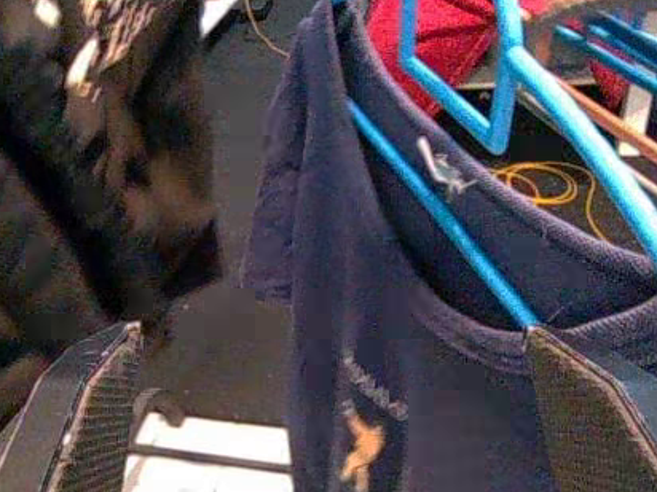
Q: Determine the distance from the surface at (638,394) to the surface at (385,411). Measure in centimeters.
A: 25
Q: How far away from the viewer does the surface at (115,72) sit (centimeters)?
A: 33
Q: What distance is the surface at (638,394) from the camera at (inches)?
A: 3
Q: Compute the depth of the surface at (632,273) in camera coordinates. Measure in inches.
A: 7
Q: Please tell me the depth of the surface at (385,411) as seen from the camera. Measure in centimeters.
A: 33
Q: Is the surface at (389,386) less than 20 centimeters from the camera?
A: No.
